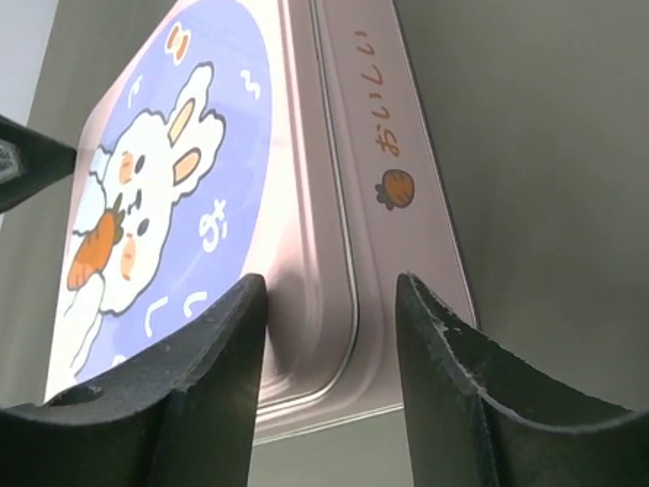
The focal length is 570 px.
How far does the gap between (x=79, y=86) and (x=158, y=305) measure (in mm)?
413

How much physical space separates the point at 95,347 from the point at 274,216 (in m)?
0.118

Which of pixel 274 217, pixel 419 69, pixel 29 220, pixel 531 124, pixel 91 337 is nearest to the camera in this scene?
pixel 274 217

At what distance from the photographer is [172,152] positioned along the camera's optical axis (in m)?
0.209

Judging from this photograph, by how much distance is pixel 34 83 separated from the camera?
2.353 feet

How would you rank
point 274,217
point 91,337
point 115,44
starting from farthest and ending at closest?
point 115,44 > point 91,337 > point 274,217

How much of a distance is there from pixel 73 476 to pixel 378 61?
170mm

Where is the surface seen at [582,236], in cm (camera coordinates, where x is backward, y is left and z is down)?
(-15.6, -7.2, -0.2)

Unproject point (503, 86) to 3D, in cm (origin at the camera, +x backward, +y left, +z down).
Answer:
(-18.1, -5.8, -5.1)

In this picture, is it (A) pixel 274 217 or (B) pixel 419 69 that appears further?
(B) pixel 419 69

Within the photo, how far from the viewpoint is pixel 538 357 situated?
6.37 inches

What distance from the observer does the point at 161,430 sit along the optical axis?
0.204 ft

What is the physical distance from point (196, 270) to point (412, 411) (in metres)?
0.085

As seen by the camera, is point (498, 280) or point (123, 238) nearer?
point (498, 280)

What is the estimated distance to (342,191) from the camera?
0.151 meters

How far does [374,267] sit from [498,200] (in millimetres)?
56

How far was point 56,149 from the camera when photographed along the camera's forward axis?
0.313 meters

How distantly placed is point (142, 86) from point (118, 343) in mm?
113

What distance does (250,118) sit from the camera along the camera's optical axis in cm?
16.9

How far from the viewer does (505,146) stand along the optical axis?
0.586 feet

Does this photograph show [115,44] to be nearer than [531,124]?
No

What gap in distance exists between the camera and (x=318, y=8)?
7.11 inches

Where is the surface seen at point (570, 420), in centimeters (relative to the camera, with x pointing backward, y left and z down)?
(-6.3, -2.7, 2.0)
